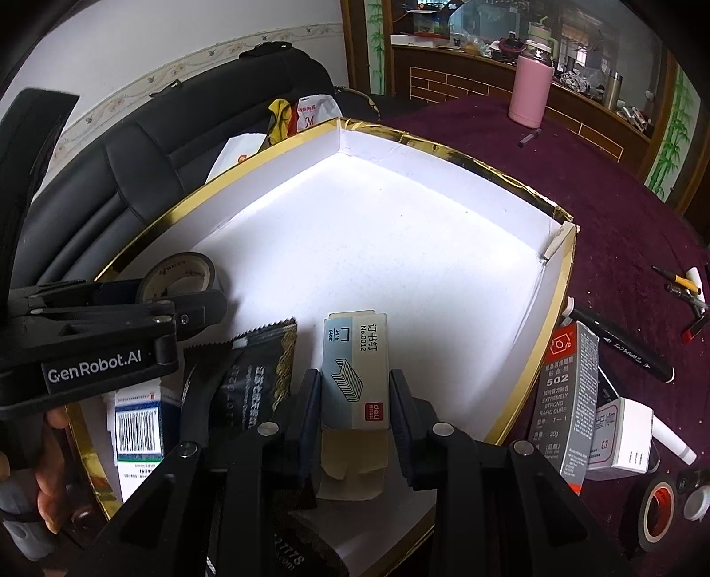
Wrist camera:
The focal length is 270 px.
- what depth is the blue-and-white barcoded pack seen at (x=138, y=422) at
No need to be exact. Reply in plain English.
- The depth of the blue-and-white barcoded pack seen at (x=138, y=422) is 9cm.
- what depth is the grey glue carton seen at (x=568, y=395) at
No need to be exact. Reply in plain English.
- The depth of the grey glue carton seen at (x=568, y=395) is 9cm.
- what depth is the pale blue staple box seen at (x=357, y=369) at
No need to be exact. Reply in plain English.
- The depth of the pale blue staple box seen at (x=357, y=369) is 12cm.
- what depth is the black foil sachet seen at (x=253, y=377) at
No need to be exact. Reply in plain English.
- The depth of the black foil sachet seen at (x=253, y=377) is 11cm.
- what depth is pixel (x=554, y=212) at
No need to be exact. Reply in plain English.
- The depth of pixel (x=554, y=212) is 14cm.
